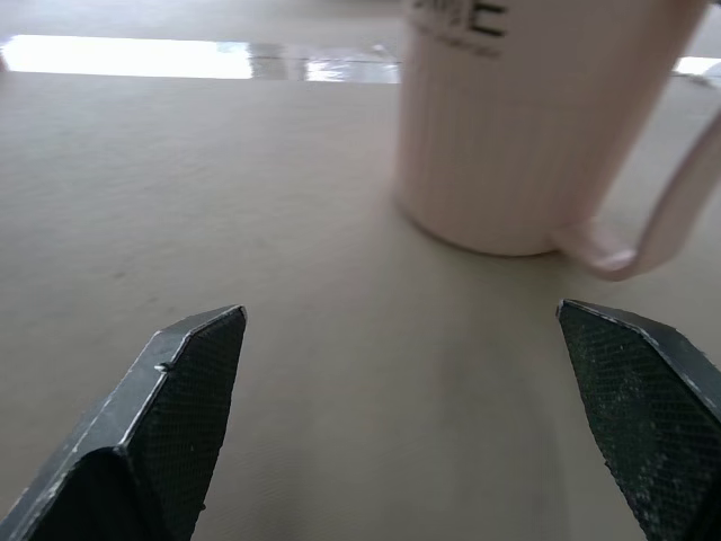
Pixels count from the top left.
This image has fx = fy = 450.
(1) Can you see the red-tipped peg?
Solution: Nope
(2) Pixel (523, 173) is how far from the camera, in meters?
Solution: 0.131
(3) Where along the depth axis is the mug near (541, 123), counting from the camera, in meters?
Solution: 0.121
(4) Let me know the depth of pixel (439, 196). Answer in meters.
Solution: 0.151
